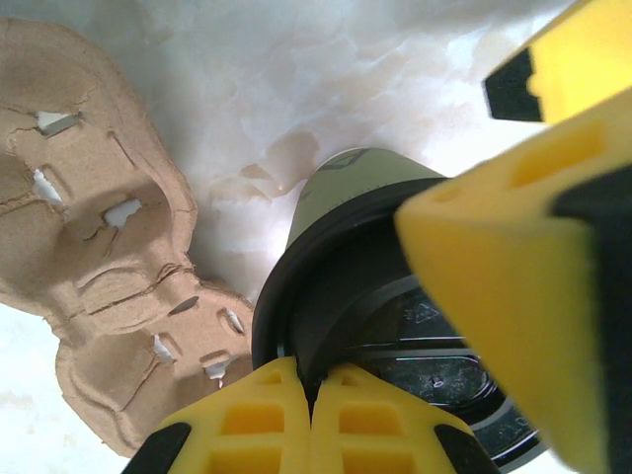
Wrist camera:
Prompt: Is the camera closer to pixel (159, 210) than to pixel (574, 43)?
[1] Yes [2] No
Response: 2

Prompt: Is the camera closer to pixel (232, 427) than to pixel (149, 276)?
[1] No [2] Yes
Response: 2

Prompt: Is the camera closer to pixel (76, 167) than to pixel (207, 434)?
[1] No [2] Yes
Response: 1

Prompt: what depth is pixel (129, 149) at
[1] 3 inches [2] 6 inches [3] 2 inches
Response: 2

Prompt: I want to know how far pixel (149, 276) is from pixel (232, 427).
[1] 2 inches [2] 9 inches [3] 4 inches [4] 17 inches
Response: 3

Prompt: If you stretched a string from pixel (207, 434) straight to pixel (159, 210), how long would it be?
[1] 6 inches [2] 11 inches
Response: 1

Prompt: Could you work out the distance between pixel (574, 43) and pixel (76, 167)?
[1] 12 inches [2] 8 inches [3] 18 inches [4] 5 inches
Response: 2

